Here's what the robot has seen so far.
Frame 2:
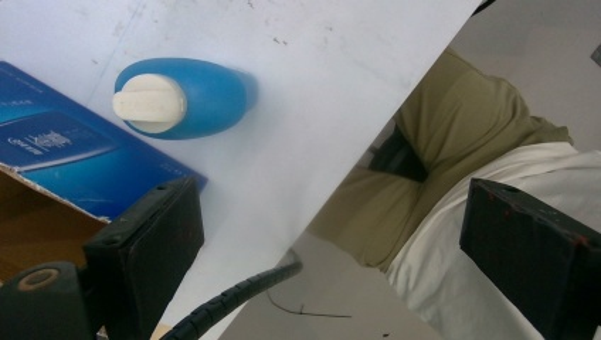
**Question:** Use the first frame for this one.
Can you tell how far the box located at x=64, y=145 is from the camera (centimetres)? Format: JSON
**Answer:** {"result_cm": 27.0}

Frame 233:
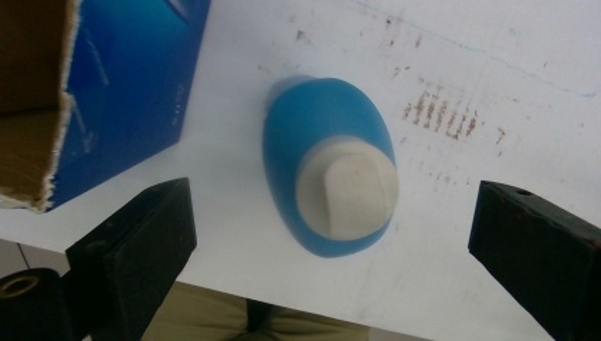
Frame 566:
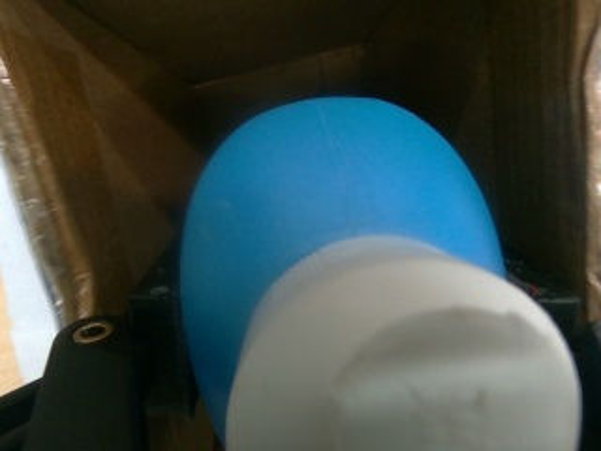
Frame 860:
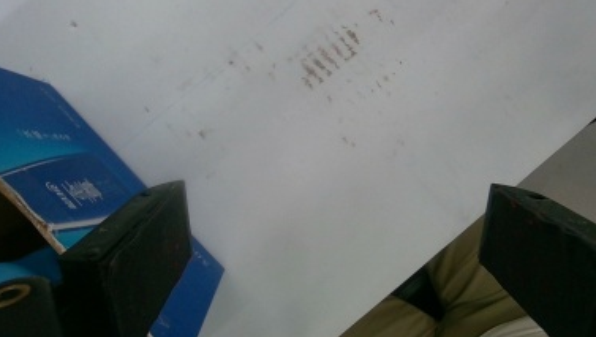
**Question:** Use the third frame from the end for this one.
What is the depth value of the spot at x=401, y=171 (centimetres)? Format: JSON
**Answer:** {"result_cm": 29.2}

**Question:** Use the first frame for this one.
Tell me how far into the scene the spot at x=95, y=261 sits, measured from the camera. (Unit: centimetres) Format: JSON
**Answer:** {"result_cm": 6.0}

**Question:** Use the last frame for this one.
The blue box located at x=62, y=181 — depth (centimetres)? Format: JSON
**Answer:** {"result_cm": 21.3}

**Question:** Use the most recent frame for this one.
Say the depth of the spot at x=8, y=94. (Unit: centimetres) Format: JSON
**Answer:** {"result_cm": 23.9}

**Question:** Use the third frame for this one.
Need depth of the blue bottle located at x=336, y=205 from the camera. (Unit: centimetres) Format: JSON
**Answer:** {"result_cm": 7.9}

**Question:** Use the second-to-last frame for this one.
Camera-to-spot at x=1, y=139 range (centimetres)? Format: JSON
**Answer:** {"result_cm": 6.9}

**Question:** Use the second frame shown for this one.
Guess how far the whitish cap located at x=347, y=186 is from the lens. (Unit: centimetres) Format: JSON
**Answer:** {"result_cm": 8.5}

